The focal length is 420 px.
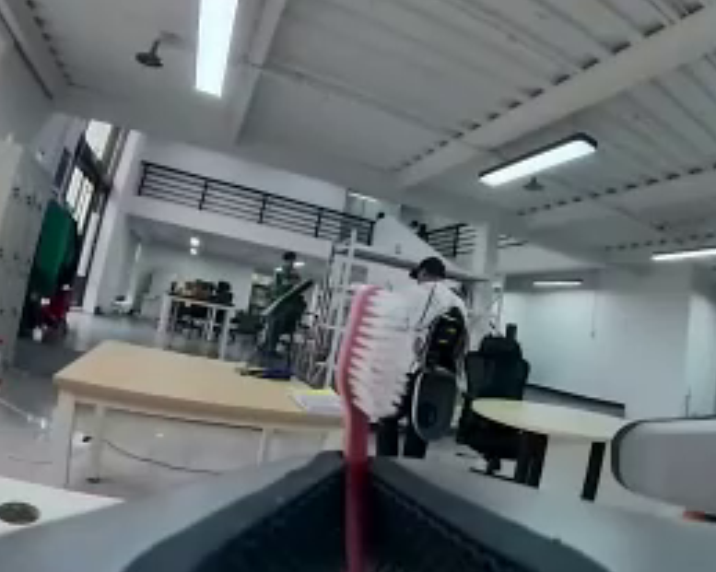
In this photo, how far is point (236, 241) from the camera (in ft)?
16.377

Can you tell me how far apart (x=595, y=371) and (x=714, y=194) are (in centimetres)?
273.2

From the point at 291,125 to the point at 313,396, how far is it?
3091mm

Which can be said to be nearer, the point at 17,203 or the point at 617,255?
the point at 17,203

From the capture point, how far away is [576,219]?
4.592 metres

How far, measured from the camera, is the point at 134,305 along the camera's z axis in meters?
4.780

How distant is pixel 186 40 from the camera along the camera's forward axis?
8.557ft

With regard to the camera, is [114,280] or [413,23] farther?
[114,280]

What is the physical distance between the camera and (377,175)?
4606mm

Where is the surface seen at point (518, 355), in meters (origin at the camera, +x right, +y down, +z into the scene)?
(1.234, 0.542, 3.103)

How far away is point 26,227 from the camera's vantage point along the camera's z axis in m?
2.714

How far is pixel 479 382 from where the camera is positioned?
2988 millimetres

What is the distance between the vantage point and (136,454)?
2331 millimetres

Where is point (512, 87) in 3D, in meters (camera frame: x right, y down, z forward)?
(1.111, -1.402, 2.671)

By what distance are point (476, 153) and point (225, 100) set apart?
2.337 meters

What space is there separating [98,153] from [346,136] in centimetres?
310.2

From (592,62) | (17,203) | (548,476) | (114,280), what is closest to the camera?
(592,62)
